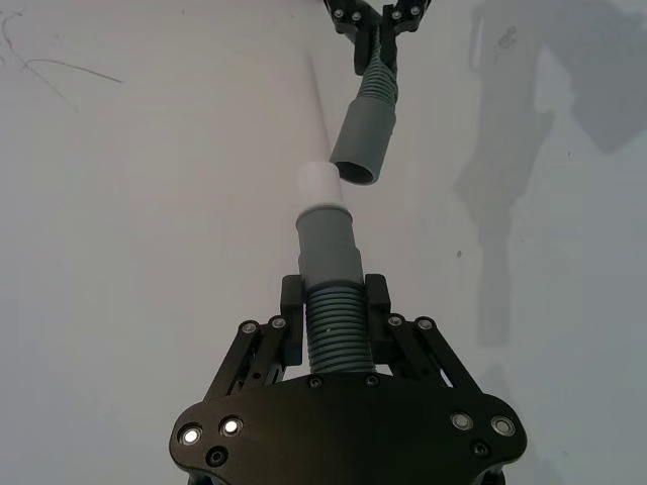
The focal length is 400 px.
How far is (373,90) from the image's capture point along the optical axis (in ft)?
0.66

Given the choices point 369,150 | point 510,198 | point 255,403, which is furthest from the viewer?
point 510,198

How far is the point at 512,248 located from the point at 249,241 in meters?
0.20

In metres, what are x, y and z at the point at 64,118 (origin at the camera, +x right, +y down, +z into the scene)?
(-0.219, -0.107, 0.334)

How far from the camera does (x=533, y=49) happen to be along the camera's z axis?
0.29 m

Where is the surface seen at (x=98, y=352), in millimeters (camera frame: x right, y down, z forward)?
(-178, 86, 314)

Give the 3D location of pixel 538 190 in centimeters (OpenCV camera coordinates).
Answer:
(15.1, -3.7, 27.6)

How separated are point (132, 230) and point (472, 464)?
30.5 cm

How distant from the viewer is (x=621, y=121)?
265mm

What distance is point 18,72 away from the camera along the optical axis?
0.34 metres

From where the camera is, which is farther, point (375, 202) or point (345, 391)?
point (375, 202)

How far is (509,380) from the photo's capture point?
0.866 feet

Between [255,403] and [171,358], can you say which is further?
[171,358]

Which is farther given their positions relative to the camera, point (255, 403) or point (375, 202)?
point (375, 202)

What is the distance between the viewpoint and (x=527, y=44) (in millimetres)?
291

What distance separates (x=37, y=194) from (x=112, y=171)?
6.6 cm

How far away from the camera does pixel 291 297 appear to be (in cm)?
15.1

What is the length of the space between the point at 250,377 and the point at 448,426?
5.9cm

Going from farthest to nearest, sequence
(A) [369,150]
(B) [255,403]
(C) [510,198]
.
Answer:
(C) [510,198], (A) [369,150], (B) [255,403]

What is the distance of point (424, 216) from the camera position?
1.012 ft

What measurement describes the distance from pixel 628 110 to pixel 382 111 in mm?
191

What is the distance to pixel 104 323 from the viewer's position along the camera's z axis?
31.5 cm

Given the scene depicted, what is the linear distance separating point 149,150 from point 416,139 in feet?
0.73
